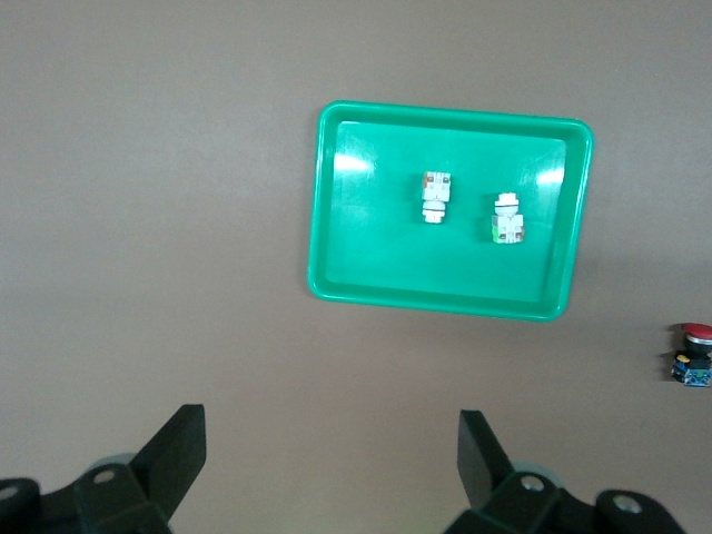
Question: Please verify whether the lens is less than 60 in from the surface at (396, 457).
Answer: yes

Question: Estimate the true distance between the shallow green plastic tray seen at (328, 245) and the surface at (230, 67). (in inches)
Answer: 10.3 in

Question: Roughly how far is the surface at (131, 295) from the surface at (659, 223) in the actual scene (inches)?
Answer: 28.4 in

Question: From the camera's point of view, which is nearer: the surface at (659, 223) or the surface at (547, 487)?
Answer: the surface at (547, 487)

Question: How far off is the shallow green plastic tray seen at (328, 245) from whoever took this picture (inches)?
Answer: 22.9 in

Question: Camera-to-surface at (131, 295) range (inches)?
Answer: 24.1 in

